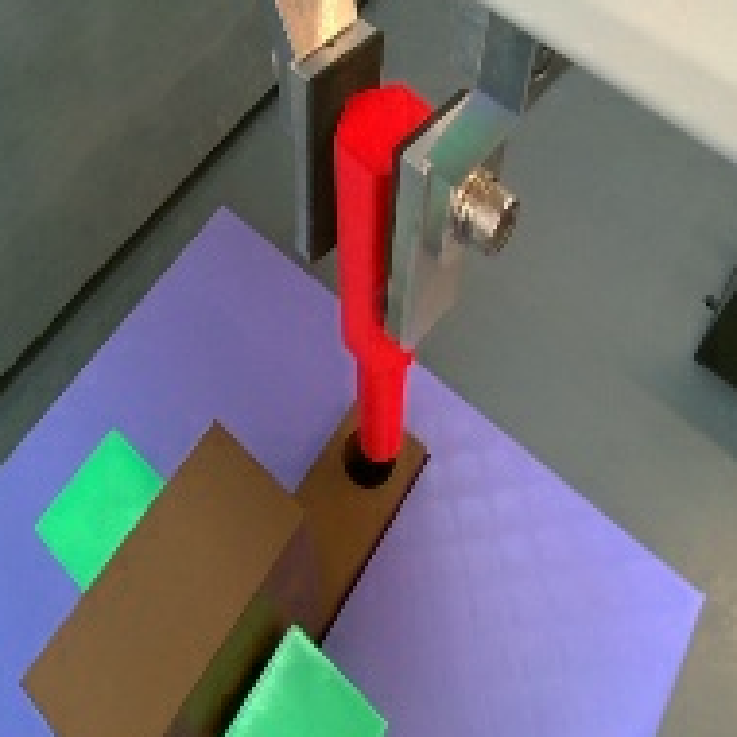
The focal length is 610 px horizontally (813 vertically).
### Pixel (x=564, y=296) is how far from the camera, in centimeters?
The camera is 33.3 centimeters from pixel (x=564, y=296).

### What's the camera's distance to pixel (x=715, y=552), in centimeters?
The camera is 27.6 centimeters from pixel (x=715, y=552).

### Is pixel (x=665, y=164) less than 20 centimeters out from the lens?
No

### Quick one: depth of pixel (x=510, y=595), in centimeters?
Depth: 21.2 centimeters.

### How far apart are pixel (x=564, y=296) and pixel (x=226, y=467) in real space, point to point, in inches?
Straight line: 9.5 inches.

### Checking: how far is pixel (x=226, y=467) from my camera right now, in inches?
It's roughly 5.6 inches from the lens.

